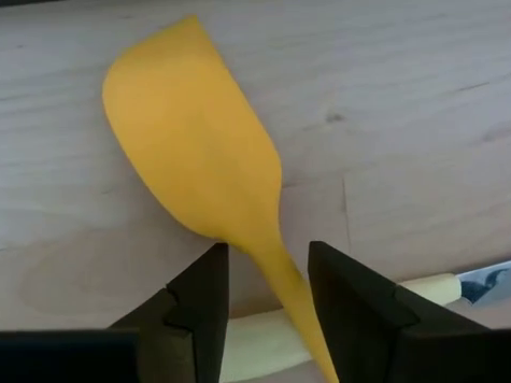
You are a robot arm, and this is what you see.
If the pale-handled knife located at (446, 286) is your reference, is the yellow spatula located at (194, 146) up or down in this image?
up
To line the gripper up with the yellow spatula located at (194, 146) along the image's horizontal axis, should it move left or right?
left
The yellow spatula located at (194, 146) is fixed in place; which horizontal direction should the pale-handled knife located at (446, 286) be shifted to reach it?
left
